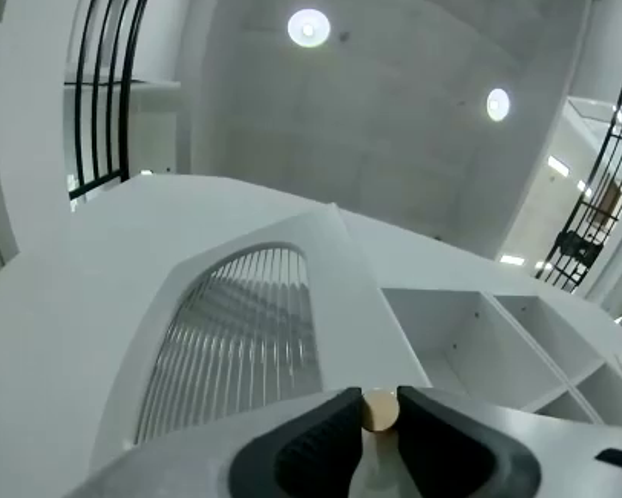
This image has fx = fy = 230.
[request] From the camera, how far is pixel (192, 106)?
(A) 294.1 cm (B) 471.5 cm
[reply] (A) 294.1 cm
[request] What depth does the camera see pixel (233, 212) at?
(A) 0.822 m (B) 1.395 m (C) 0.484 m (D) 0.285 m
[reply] (B) 1.395 m
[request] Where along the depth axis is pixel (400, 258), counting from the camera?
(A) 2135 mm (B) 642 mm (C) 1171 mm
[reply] (C) 1171 mm
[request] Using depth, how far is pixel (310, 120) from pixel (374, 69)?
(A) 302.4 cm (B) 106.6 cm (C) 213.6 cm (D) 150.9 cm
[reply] (D) 150.9 cm
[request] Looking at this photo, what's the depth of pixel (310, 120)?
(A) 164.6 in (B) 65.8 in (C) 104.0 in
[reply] (A) 164.6 in
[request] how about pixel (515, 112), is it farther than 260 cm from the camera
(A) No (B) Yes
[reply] (B) Yes
